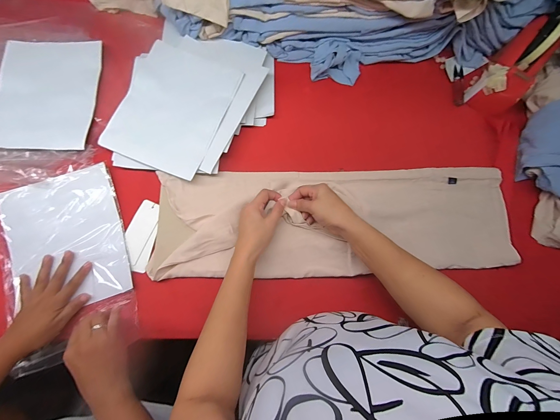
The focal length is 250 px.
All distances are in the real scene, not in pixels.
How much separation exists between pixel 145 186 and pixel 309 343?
0.409 m

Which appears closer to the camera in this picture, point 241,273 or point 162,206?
point 241,273

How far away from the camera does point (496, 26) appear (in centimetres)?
48.9

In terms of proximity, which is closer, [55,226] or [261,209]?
[261,209]

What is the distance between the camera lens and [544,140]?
47.6cm

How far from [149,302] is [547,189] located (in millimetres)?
749

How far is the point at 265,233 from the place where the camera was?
401mm

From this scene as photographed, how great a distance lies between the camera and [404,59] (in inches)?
21.31

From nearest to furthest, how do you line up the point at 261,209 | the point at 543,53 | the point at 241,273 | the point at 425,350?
the point at 425,350, the point at 241,273, the point at 261,209, the point at 543,53

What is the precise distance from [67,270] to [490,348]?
645 mm

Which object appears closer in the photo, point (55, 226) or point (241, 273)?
point (241, 273)

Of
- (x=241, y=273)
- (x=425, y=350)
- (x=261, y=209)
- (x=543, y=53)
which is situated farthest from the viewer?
(x=543, y=53)

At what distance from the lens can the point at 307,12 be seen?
480 mm

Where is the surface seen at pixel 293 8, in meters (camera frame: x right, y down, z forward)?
(0.026, -0.394, 0.480)

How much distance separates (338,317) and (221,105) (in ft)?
1.471

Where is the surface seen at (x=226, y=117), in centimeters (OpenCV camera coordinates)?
(-10.7, -18.6, 49.7)

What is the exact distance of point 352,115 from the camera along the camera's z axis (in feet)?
1.809

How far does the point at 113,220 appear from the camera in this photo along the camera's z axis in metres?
0.471

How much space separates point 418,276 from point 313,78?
0.446 m

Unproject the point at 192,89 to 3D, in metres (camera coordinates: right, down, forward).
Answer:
(-0.181, -0.248, 0.509)

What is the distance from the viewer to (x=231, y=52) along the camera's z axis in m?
0.528

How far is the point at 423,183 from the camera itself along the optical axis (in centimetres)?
48.3

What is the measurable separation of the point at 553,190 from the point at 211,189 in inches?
24.42
